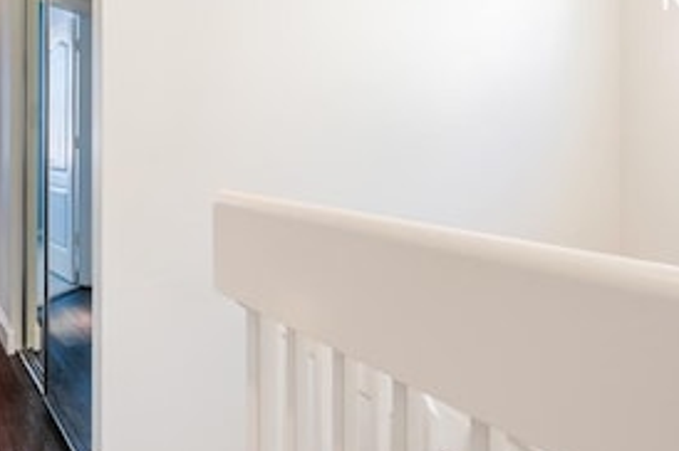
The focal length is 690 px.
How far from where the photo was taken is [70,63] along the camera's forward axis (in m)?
2.44

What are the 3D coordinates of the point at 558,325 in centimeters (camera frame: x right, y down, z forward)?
(13, 6, 44)

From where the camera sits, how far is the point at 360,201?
2.42 metres

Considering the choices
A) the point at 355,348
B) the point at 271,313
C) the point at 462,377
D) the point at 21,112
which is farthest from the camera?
the point at 21,112

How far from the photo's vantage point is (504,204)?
2866mm

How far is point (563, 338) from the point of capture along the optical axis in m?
0.44

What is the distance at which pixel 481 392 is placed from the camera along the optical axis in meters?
0.50

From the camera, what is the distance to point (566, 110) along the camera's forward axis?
3070mm

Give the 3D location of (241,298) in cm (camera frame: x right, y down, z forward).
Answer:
(-12, 9, 87)

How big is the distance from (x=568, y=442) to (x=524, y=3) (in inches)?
107

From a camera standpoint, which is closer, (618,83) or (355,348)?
(355,348)

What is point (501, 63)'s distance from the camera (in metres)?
2.80

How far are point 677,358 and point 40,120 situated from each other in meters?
3.07

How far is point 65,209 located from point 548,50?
2102 mm

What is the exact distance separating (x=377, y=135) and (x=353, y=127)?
0.11 metres

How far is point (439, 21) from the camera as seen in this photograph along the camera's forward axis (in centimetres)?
259

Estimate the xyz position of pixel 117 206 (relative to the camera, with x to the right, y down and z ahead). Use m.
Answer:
(-0.64, -0.06, 1.95)

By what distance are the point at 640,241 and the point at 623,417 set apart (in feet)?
10.2

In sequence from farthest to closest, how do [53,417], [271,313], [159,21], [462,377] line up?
[53,417] → [159,21] → [271,313] → [462,377]

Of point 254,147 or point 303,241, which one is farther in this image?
point 254,147

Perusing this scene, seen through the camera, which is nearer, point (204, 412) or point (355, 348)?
point (355, 348)

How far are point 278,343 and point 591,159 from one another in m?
2.66

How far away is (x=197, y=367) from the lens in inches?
83.0
